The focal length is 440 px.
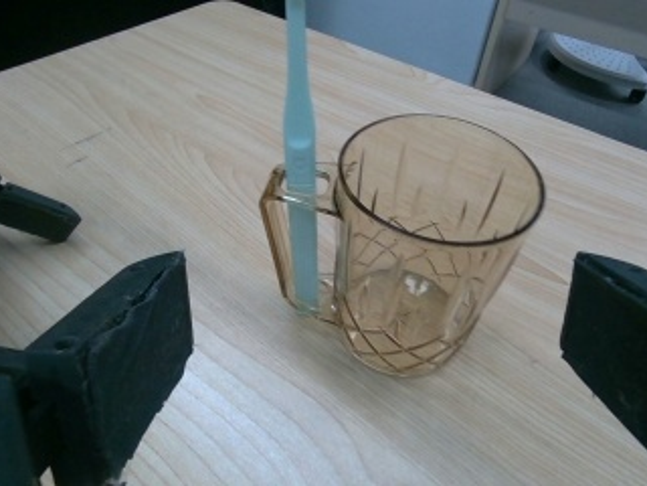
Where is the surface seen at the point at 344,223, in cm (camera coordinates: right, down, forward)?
(0.8, -0.7, 16.6)

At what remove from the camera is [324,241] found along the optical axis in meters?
0.273

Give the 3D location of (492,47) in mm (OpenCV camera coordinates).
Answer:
(556, -642, 1421)

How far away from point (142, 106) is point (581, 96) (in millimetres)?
1843

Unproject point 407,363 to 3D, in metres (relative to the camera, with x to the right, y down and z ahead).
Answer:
(0.039, 0.056, 0.202)

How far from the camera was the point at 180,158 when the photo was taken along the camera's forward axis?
32.4 centimetres

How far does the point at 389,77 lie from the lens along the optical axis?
0.432 meters

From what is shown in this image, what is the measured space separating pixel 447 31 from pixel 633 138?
2.516 ft

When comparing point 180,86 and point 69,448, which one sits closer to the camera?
point 69,448

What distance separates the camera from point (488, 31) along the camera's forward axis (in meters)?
1.392

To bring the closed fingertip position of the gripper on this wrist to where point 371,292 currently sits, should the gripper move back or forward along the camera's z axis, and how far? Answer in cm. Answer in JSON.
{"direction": "forward", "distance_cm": 6.2}

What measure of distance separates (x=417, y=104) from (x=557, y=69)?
1.843m

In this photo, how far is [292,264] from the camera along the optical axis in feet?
0.657

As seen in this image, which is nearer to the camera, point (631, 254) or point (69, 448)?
point (69, 448)

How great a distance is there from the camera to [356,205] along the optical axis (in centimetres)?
15.1

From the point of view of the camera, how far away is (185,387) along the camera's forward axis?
0.205 m

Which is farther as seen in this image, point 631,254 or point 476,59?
point 476,59

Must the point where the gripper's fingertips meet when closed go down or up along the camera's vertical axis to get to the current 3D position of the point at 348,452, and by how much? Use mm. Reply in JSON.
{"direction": "down", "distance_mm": 84}

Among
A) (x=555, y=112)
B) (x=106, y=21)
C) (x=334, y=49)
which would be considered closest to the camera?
(x=334, y=49)

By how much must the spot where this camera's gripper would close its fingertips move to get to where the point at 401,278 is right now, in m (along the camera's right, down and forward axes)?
(0.015, 0.006, 0.046)

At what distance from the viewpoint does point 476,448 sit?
7.49 inches

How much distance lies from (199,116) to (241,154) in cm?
7.0

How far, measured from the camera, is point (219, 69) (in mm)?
428

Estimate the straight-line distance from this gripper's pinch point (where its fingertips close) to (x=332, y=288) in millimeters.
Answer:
122

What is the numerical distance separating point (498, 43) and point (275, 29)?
1220mm

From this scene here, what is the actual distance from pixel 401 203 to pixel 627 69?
1.964m

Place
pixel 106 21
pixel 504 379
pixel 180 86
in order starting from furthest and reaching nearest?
pixel 106 21 > pixel 180 86 > pixel 504 379
